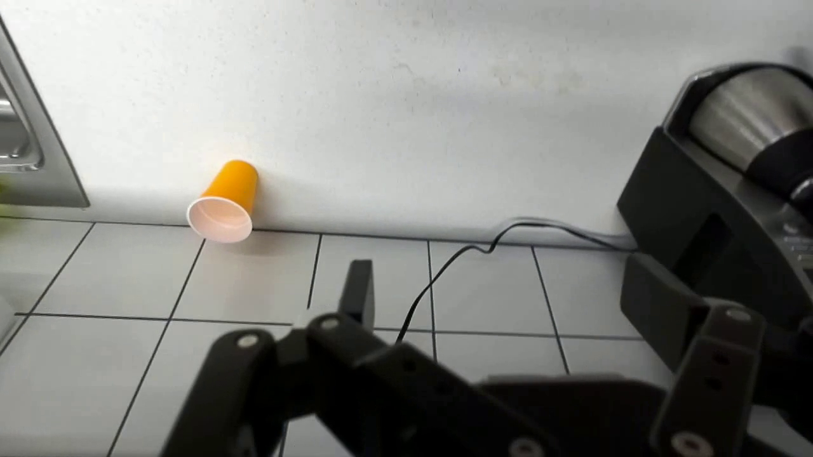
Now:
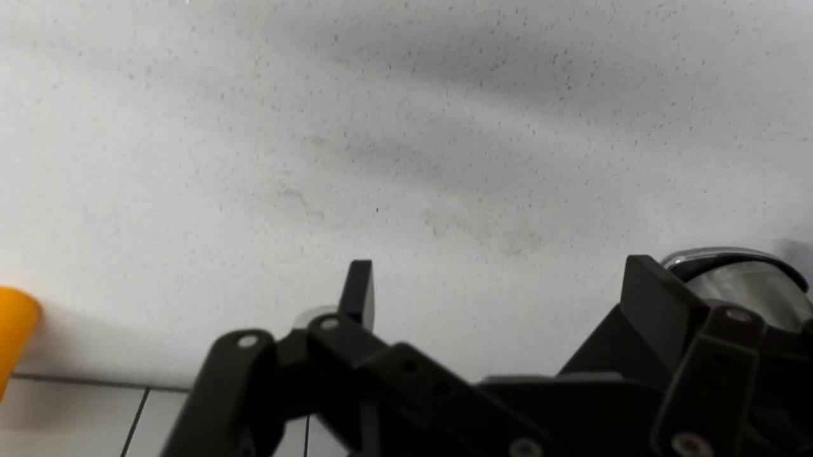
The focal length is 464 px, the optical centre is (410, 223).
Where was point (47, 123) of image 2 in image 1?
[260, 40]
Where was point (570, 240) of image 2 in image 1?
[605, 75]
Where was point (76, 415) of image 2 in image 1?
[283, 248]
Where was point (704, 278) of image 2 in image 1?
[722, 88]
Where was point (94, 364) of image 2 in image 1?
[288, 217]
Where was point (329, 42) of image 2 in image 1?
out of view
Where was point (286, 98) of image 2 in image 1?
out of view
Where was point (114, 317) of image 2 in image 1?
[299, 177]
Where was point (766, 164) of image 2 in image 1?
out of view
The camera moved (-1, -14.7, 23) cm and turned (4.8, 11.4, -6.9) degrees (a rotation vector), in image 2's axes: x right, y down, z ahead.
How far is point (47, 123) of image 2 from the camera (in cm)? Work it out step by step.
Same point in image 1: (260, 40)
Lens distortion: small
With the camera's turn undone = (260, 40) rotated by (-4.8, -11.4, 6.9) degrees = (180, 47)
Parallax in x = 180 - 47 = 133 px
Pixels from centre = 180 - 410 = -230 px
Depth = (focal length · move right - pixels from centre · move ahead) / parallax = (464 · (-1) - (-230) · 23) / 133 = (-464 - (-5290)) / 133 = 4826 / 133 = 36.3 cm
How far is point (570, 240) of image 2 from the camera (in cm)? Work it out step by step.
Same point in image 1: (605, 75)
Lens distortion: small
With the camera's turn undone = (605, 75) rotated by (-4.8, -11.4, 6.9) degrees = (513, 142)
Parallax in y = 142 - 240 = -98 px
Pixels from centre = 142 - 223 = -81 px
Depth = (focal length · move down - pixels from centre · move ahead) / parallax = (464 · (-14.7) - (-81) · 23) / (-98) = (-6820.8 - (-1863)) / (-98) = -4957.8 / (-98) = 50.6 cm
